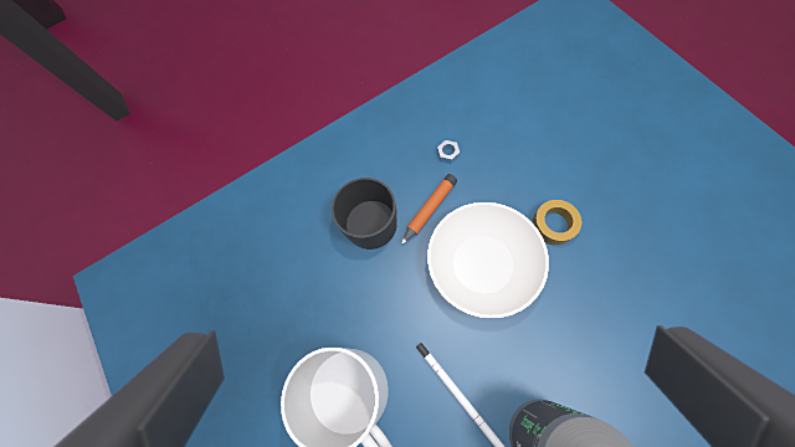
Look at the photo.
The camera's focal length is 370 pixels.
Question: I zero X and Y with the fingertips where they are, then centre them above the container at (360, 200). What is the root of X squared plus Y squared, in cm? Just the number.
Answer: 17.0

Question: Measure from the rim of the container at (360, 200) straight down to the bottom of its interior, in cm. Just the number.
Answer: 5.6

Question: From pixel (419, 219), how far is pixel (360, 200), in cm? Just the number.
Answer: 7.9

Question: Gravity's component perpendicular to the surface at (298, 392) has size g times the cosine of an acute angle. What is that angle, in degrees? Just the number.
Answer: 90

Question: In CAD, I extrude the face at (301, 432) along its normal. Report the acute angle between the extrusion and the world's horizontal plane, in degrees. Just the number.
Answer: 0

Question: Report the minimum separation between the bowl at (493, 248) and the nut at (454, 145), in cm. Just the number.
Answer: 7.7

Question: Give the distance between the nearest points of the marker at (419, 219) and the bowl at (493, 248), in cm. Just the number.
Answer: 2.8

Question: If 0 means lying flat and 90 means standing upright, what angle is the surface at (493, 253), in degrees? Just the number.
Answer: 0

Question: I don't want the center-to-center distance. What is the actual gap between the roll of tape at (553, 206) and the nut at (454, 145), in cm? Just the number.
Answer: 12.0

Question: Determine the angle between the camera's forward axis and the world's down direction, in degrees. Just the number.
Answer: 20

